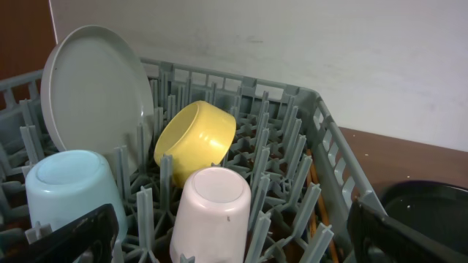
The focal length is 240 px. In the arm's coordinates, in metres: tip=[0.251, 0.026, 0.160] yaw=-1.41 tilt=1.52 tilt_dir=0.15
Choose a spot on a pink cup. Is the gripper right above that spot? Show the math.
Pink cup: at (213, 212)
Spot straight below the gripper: below the picture
Error right in the picture ≈ -0.005 m
Error up in the picture ≈ 0.061 m
Picture right, in the arm's axes = (cos(yaw), sin(yaw)) = (cos(-1.41), sin(-1.41)) = (0.160, -0.987)
Picture up, in the arm's axes = (-sin(yaw), cos(yaw)) = (0.987, 0.160)
Move = error right × picture right + error up × picture up = -0.005 × (0.160, -0.987) + 0.061 × (0.987, 0.160) = (0.059, 0.015) m
Goal = tip + move = (0.251, 0.026) + (0.059, 0.015) = (0.310, 0.041) m
Length of the move = √(0.059² + 0.015²) = 0.061 m
Lined up (within 0.02 m)? 0.061 ≥ 0.02, so no
